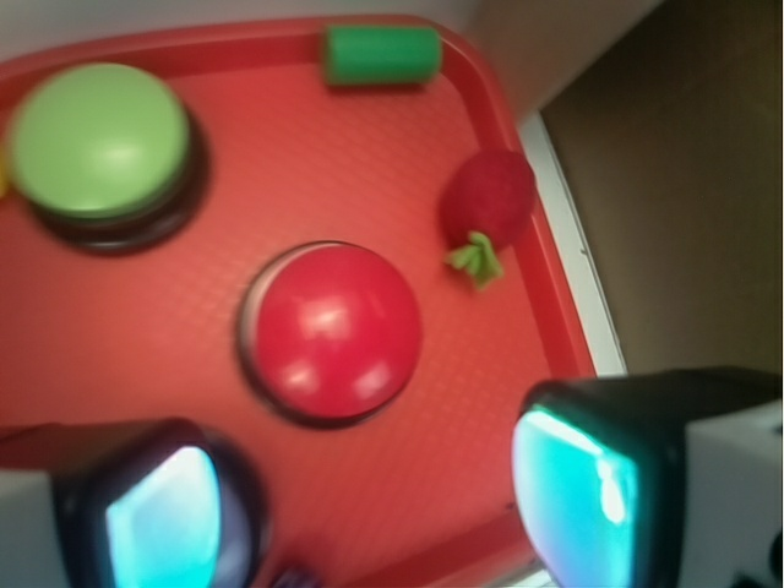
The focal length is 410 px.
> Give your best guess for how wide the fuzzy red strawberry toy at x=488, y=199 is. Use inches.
1.7 in.
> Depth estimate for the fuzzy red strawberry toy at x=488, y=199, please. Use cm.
19.1 cm.
